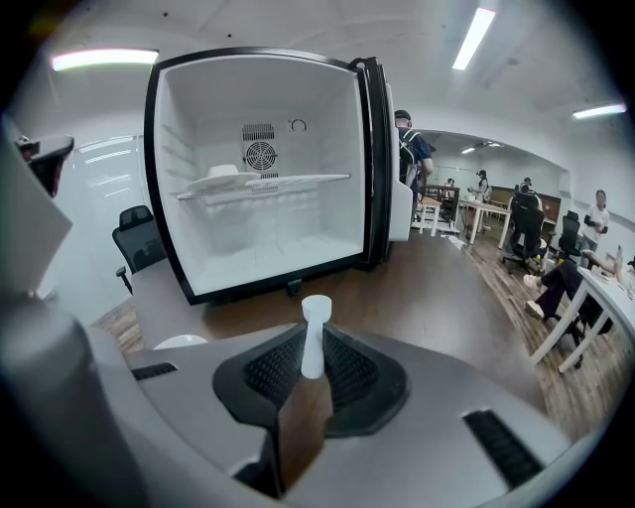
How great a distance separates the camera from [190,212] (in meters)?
0.259

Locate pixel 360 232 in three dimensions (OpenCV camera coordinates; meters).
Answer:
(0.104, -0.050, 0.352)

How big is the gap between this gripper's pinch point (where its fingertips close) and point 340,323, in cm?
15.0

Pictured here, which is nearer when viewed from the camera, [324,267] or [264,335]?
[264,335]

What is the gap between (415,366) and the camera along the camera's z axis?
50 millimetres

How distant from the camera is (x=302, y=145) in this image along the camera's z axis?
408 mm

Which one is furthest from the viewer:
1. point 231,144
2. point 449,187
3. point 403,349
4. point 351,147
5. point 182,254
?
point 449,187

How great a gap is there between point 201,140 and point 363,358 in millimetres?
547

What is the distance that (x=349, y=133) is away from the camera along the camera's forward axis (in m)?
0.282

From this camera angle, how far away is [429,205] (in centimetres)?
177.5

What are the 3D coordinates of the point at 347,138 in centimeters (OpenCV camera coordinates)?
(7.0, -26.5, 29.3)

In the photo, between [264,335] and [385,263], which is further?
[385,263]

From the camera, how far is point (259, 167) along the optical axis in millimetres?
384

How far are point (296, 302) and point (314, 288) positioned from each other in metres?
0.055

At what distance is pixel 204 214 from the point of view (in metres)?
0.352

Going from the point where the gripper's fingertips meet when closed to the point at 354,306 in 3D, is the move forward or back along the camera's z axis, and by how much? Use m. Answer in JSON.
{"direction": "forward", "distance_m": 0.163}

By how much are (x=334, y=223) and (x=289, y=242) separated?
14.7 centimetres

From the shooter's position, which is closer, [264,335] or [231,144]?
[264,335]

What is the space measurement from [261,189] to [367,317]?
432mm

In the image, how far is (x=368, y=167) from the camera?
0.289 metres

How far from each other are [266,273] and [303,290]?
88 mm

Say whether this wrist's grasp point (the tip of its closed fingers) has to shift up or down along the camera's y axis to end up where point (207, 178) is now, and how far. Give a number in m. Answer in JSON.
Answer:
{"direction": "up", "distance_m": 0.176}

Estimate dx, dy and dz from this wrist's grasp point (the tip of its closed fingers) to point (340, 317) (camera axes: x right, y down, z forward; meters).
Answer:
(0.047, 0.058, 0.141)

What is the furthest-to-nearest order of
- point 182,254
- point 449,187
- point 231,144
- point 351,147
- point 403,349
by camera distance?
point 449,187
point 231,144
point 351,147
point 182,254
point 403,349

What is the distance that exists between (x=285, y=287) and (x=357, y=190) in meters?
0.274

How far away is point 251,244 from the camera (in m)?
0.444

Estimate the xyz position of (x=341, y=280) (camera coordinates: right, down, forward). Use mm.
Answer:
(57, 64, 349)
